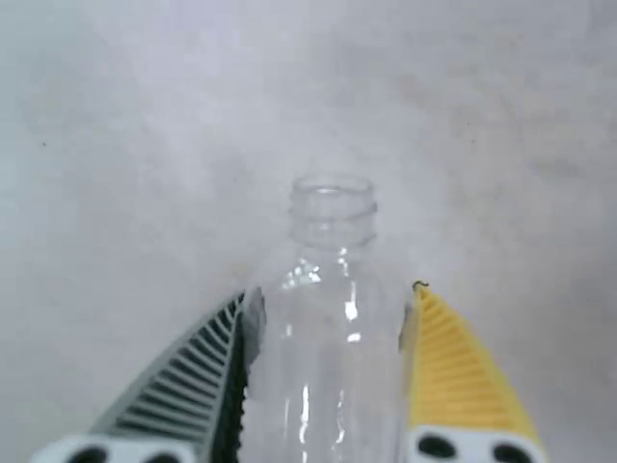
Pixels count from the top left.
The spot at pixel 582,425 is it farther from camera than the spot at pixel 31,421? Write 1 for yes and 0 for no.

0

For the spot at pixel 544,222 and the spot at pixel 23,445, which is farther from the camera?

The spot at pixel 23,445.

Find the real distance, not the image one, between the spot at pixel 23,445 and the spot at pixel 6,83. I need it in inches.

5.9 in.

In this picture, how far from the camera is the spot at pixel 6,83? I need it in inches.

7.2 in.

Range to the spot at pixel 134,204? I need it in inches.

6.8 in.

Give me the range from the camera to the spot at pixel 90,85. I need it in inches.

7.0 in.

